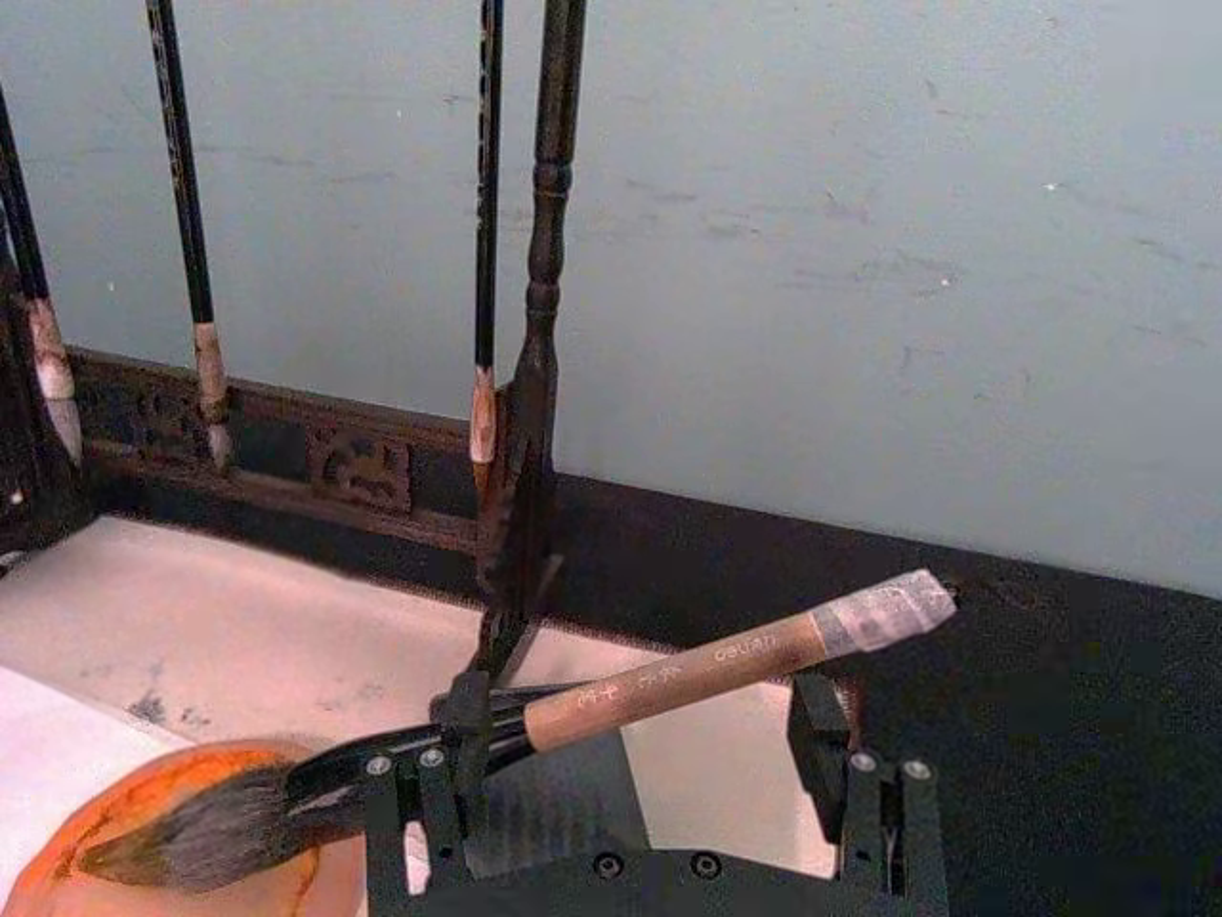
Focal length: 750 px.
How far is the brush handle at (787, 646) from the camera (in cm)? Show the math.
Actual span ≈ 11.3 cm
Endpoints: (530, 735), (947, 592)
Span in the image = √((947 - 530)² + (735 - 592)²) = 441 px
Depth = focal length × actual span / span in the image = 750 × 11.3 / 441 = 19.2 cm
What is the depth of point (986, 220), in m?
0.376
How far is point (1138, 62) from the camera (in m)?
0.332
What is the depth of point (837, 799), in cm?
13.5
